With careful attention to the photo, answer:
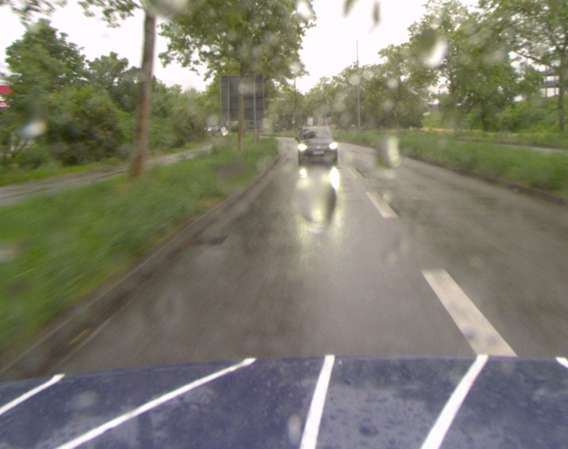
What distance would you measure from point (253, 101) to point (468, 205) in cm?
2356

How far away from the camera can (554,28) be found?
22.6 metres

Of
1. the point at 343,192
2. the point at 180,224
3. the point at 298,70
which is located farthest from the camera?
the point at 298,70

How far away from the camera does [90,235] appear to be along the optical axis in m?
6.42

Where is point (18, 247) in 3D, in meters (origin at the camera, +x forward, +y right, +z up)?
(5.80, -3.05, -0.21)

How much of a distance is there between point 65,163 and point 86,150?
7.11 ft

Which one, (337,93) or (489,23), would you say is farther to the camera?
(337,93)

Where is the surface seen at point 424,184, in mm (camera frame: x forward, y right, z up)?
(11406, 3677, 996)

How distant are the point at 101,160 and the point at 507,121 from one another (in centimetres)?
6895

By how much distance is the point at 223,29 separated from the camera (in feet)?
40.5

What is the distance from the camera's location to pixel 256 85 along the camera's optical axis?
29.7m

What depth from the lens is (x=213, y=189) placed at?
9447 mm

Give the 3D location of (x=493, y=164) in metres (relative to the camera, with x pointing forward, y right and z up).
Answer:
(10.89, 5.33, 1.46)

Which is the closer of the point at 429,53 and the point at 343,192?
the point at 343,192

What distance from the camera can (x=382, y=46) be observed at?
5436 centimetres

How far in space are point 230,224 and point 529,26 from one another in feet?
72.0

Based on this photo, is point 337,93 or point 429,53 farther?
point 337,93

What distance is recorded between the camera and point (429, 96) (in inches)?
2094

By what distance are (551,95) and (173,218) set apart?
259 feet

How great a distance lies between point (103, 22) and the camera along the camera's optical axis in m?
13.0

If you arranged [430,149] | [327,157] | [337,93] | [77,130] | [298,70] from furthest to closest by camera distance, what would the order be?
[337,93] → [298,70] → [77,130] → [327,157] → [430,149]

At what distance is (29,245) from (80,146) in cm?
1857

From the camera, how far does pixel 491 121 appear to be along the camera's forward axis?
6361 cm
